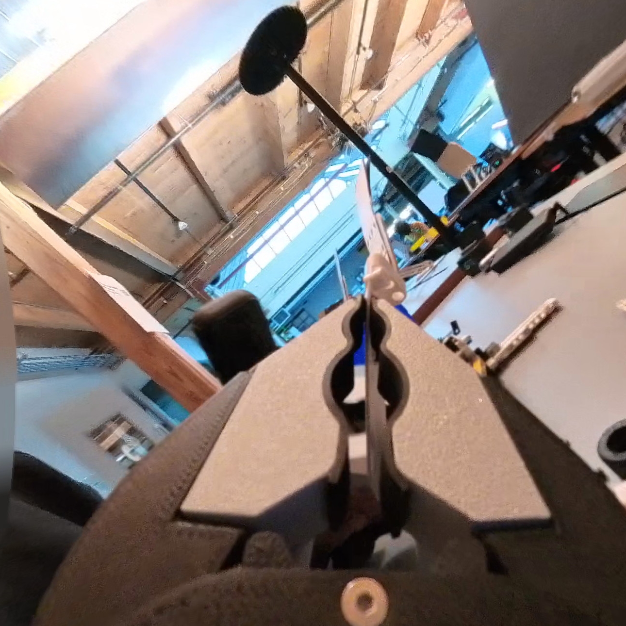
How far is point 144,6 away from point 350,36, in meters? No need to be exact. Leave out the unit. 3.3
How far is point 141,223 away from point 142,521, in meters? No need to be exact. Leave out the unit. 5.7
How far is point 476,351 away from point 322,24, in meters? No need to be exact. Leave out the unit. 5.7
Find the distance between point 212,405 and the camera. (in meters) No need to be exact. Leave out the unit. 0.1
